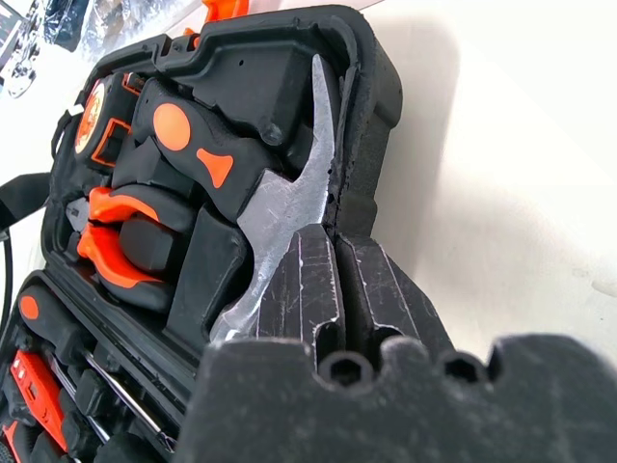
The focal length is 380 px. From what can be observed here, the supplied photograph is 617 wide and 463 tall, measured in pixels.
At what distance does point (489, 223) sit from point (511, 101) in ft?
0.13

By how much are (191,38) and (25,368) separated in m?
0.22

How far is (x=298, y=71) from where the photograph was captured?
0.14 meters

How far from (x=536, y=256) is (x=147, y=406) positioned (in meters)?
0.16

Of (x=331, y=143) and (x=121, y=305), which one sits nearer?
(x=331, y=143)

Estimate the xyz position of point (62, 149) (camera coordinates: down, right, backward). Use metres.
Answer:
(-0.054, -0.168, -0.260)

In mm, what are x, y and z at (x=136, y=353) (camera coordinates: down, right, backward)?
(54, -73, -164)

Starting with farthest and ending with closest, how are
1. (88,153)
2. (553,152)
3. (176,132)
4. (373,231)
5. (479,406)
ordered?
(88,153) → (176,132) → (373,231) → (553,152) → (479,406)

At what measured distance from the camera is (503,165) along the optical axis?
11.5 cm

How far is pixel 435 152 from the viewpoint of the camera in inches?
5.04

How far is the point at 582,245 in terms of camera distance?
0.10 m

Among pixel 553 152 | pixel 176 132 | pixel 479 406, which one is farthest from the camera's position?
pixel 176 132

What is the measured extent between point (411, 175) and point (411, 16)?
6.5 cm

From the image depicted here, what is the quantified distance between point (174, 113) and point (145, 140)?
35 millimetres

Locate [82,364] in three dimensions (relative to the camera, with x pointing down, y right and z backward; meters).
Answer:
(0.072, -0.118, -0.200)

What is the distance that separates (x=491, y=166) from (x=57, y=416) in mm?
237

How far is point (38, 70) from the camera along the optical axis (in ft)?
1.62

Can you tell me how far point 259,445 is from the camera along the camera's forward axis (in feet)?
0.13

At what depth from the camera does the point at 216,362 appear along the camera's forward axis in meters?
0.05

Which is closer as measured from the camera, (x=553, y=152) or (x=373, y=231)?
(x=553, y=152)

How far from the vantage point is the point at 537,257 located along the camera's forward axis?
4.14 inches

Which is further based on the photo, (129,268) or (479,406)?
(129,268)

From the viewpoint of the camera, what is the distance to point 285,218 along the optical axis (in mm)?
125
